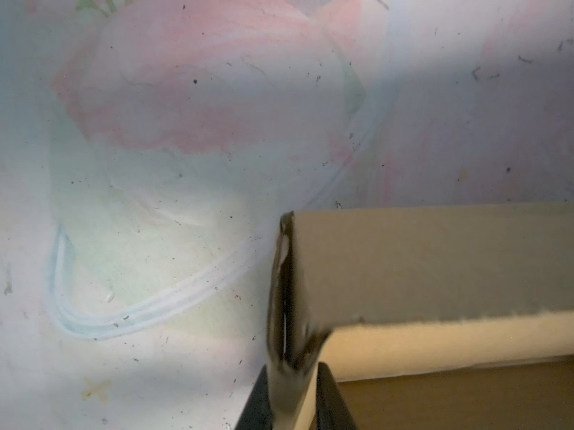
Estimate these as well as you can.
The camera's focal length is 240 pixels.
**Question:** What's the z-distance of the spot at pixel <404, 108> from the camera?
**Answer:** ~0.146 m.

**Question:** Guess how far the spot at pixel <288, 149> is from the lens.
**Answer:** ~0.147 m.

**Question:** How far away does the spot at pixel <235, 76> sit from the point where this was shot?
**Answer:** ~0.137 m.

